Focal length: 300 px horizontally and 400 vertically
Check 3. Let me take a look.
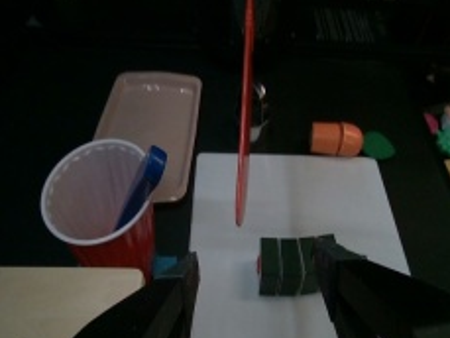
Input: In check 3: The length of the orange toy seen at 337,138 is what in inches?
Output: 3.1
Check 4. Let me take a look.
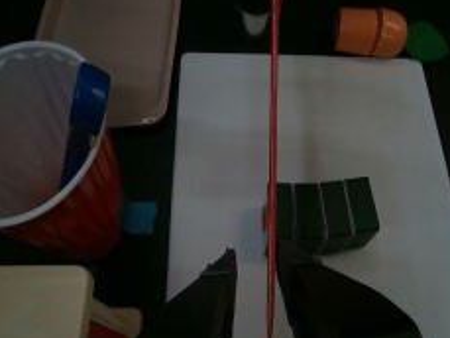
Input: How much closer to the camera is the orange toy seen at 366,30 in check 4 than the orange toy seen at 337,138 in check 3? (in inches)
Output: 4.9
